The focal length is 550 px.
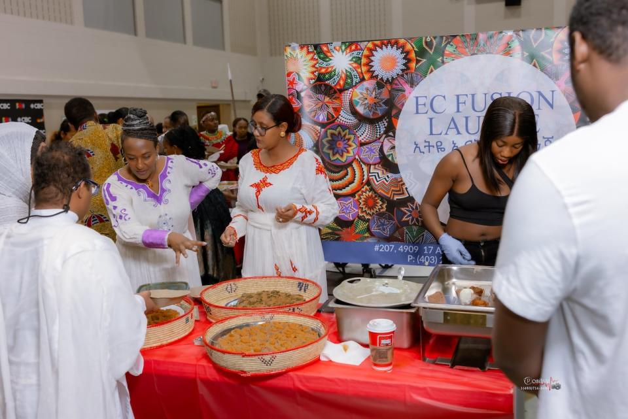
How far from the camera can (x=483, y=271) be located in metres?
1.81

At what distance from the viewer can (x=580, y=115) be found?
303cm

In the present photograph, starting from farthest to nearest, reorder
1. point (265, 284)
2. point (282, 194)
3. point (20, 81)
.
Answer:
point (20, 81) > point (282, 194) > point (265, 284)

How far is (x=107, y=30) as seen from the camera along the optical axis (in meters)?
7.66

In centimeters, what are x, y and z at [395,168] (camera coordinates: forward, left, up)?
(338, -50, 25)

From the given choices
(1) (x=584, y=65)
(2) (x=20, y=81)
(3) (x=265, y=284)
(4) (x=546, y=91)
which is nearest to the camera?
(1) (x=584, y=65)

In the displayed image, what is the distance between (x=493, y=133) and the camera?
2.21 m

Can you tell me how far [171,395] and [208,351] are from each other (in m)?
0.20

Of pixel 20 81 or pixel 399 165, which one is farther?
pixel 20 81

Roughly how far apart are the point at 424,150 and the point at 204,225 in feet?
4.80

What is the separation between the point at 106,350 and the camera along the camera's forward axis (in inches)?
53.5

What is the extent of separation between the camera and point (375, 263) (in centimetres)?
351

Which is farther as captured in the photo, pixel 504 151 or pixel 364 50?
pixel 364 50

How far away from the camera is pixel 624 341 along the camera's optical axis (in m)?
0.74

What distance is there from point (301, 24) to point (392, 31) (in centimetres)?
183

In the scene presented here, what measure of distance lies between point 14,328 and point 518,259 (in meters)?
1.26

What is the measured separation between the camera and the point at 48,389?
1.36 meters

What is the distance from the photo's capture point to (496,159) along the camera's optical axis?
227 centimetres

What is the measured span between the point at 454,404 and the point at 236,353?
0.57m

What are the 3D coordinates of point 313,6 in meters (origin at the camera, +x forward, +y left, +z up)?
(10.34, 0.01, 3.82)

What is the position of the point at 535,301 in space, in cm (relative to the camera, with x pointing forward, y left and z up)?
(72, -29, -12)

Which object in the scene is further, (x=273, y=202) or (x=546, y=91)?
(x=546, y=91)

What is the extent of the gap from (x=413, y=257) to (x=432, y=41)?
1299 millimetres
